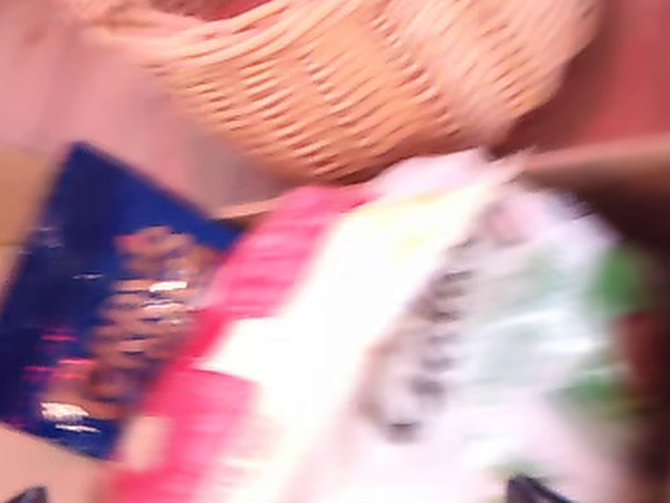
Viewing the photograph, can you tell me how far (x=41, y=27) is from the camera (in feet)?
2.00

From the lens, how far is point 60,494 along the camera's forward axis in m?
0.30

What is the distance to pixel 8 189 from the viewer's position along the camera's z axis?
36.2cm

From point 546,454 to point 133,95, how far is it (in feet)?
1.16

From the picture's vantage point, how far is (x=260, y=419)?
25.2cm

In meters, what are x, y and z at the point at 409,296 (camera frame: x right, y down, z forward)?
(0.021, 0.013, 0.246)

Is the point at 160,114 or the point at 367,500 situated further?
the point at 160,114

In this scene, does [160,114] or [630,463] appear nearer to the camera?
[630,463]

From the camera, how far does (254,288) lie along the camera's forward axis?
0.29 meters

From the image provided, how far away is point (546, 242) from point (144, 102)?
1.017 feet

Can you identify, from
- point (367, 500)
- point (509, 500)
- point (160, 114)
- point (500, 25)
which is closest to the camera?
point (509, 500)

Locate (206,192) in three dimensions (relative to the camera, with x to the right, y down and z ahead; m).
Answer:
(-0.065, -0.030, 0.440)

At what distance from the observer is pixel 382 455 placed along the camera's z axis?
0.24 m

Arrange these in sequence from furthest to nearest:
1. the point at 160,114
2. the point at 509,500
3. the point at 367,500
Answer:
the point at 160,114 → the point at 367,500 → the point at 509,500

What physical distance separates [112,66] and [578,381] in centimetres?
38.5

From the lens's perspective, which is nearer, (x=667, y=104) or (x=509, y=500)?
(x=509, y=500)

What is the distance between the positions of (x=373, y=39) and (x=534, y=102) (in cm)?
8.2

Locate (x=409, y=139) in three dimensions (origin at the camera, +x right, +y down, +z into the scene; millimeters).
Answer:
(27, -40, 321)

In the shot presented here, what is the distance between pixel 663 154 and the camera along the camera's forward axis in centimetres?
25.4

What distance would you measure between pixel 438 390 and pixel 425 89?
0.11 m

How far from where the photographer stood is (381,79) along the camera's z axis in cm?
29.7

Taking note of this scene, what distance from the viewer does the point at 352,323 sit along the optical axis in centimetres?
25.3

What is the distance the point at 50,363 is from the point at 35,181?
0.287ft
